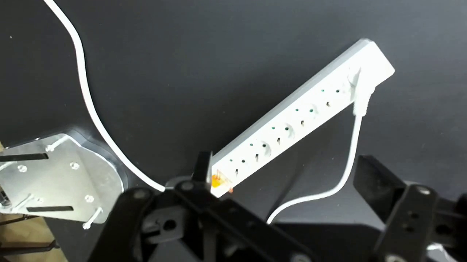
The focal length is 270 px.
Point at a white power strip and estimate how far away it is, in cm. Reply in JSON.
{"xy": [323, 95], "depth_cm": 34.4}
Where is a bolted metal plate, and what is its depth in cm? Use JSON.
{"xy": [73, 179], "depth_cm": 46.2}
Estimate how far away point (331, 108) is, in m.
0.35
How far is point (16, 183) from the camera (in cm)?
48.1
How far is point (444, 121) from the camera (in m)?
0.38
